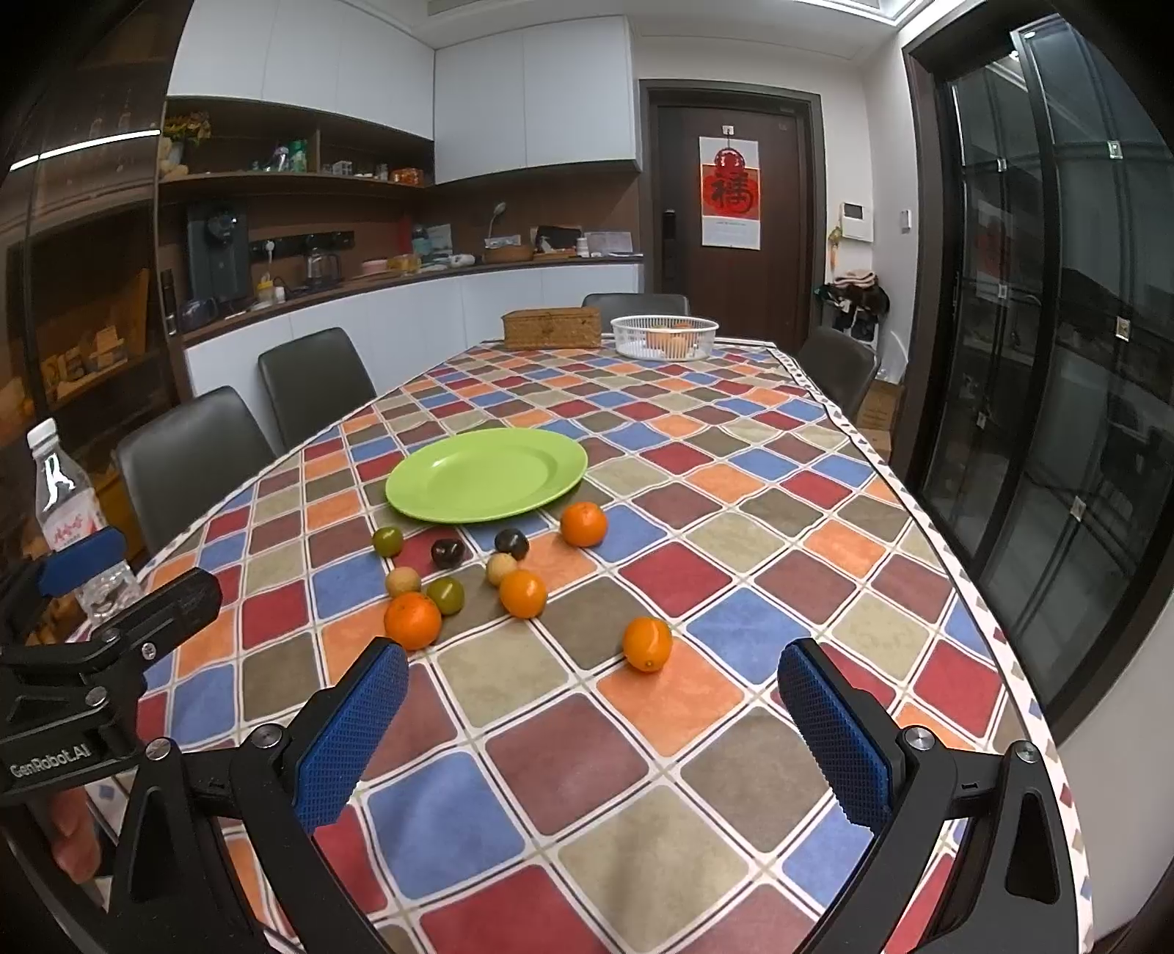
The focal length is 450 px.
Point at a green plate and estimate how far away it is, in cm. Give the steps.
Position in the image: (503, 472)
Endpoints: (385, 487), (587, 462)
Apparent span = sqrt((587 - 385)^2 + (487 - 462)^2) = 204 px
Actual span: about 22.0 cm
Depth = focal length * actual span / apparent span = 450 * 22.0 / 204 = 48.5 cm
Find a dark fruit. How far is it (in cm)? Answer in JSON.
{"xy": [511, 541], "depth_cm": 35.9}
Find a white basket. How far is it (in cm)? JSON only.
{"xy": [642, 336], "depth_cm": 94.6}
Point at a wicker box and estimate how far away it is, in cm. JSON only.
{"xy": [532, 329], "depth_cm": 111.1}
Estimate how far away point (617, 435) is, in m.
0.590
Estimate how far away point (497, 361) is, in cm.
105.0
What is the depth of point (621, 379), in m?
0.839
